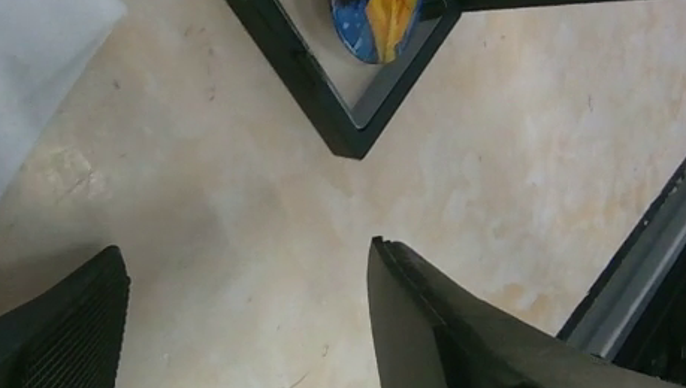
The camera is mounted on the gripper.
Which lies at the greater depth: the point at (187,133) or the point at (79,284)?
The point at (187,133)
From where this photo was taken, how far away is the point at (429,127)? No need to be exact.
9 in
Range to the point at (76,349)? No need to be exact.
4 in
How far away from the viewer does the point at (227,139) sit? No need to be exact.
7 in
